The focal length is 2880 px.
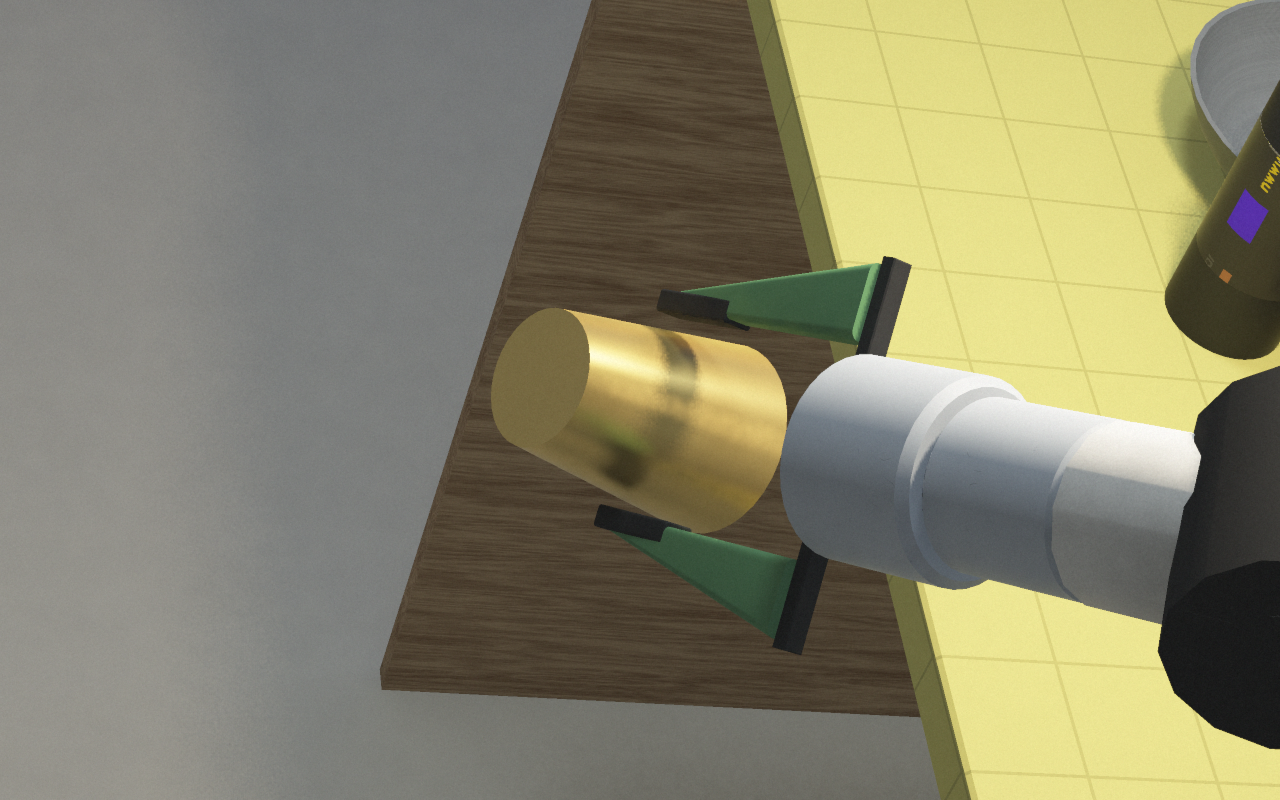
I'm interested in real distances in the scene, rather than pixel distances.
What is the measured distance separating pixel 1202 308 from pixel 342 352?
1240 millimetres

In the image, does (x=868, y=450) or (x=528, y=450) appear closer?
(x=868, y=450)

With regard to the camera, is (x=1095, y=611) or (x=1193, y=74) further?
(x=1193, y=74)

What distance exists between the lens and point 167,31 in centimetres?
271.3

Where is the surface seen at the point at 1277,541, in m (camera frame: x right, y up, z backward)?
(0.169, -0.038, -0.764)

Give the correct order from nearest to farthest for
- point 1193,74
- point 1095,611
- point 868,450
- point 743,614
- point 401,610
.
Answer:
point 868,450, point 743,614, point 1095,611, point 1193,74, point 401,610

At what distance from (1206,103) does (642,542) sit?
1.920 feet

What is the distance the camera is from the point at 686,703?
2.314 m

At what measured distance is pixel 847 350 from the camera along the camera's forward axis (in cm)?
132.4

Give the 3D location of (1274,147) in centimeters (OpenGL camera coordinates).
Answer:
(28.6, 11.4, -129.8)

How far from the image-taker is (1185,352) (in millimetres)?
1366

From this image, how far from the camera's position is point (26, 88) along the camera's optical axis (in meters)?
2.609

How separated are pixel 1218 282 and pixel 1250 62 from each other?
20.1cm

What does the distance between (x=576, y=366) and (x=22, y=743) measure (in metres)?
1.249

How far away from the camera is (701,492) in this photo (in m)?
1.023

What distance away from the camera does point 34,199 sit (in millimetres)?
2516

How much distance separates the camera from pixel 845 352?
4.353 feet
